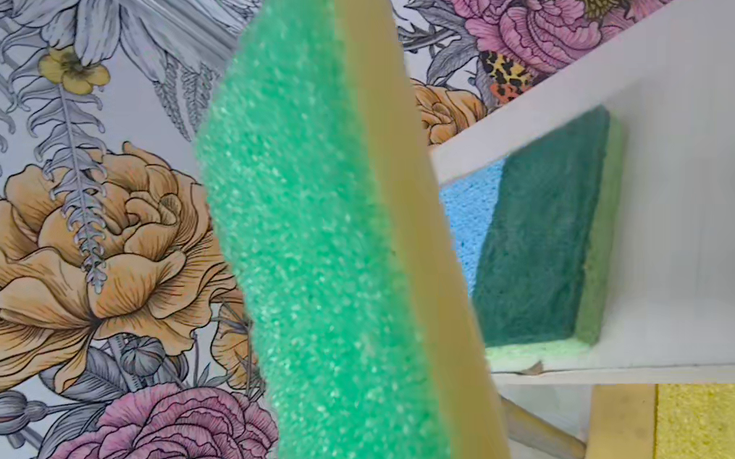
1. Along the viewing direction, how far away is point [40, 53]?
27.8 inches
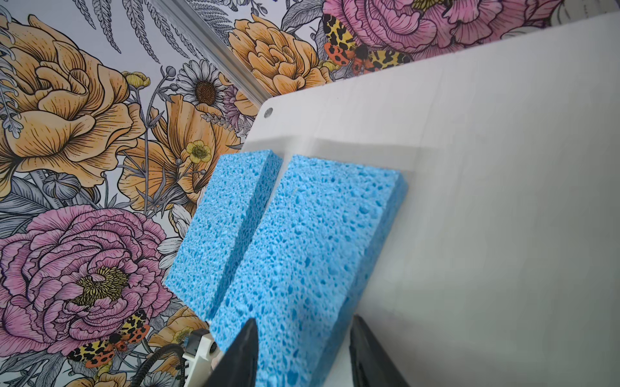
2. Along the viewing direction, how far away is point [416, 220]?
4.0 inches
